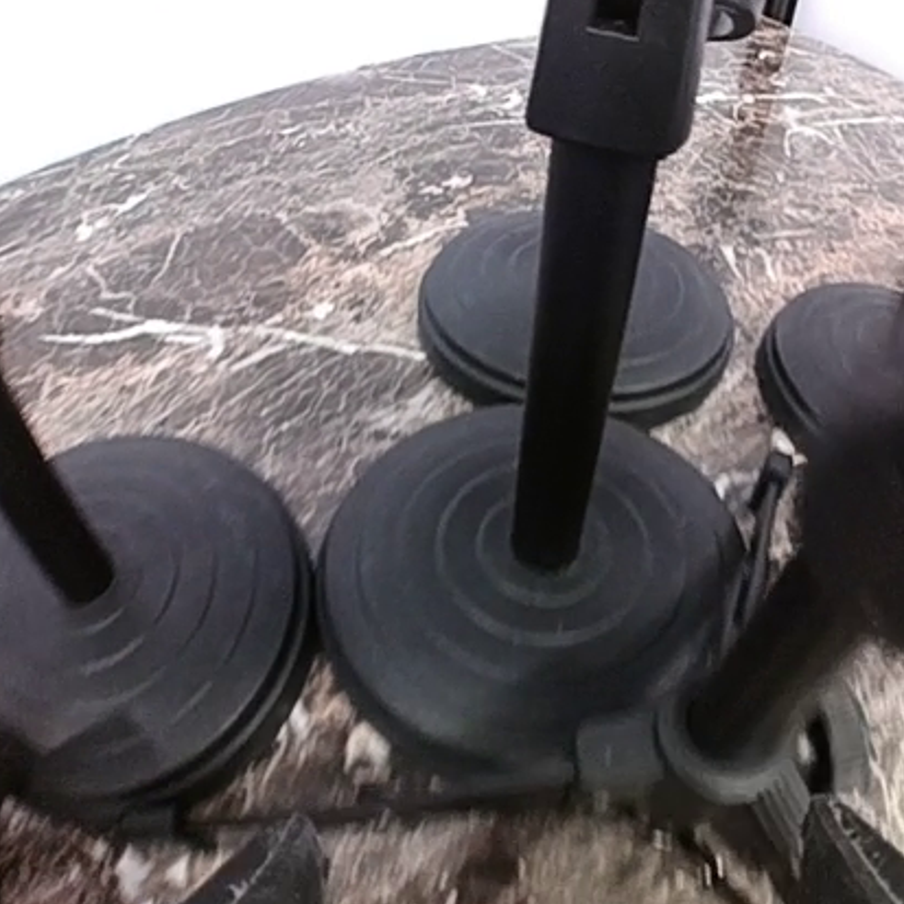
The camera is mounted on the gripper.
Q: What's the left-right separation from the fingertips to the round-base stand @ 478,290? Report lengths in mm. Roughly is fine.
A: Left 26 mm.
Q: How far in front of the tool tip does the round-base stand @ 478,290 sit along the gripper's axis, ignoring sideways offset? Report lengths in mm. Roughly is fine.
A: 191 mm.
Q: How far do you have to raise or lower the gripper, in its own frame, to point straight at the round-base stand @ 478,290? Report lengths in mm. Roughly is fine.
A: Up 37 mm.
